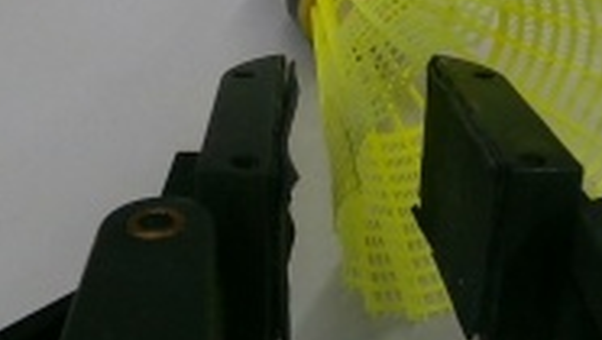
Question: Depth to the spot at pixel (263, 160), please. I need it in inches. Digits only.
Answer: 3.1

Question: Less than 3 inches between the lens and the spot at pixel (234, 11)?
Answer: No.

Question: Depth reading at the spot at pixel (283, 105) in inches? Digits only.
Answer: 3.6

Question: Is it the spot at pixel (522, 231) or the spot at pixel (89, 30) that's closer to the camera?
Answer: spot at pixel (522, 231)

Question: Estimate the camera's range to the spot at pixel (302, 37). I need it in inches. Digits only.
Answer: 6.1

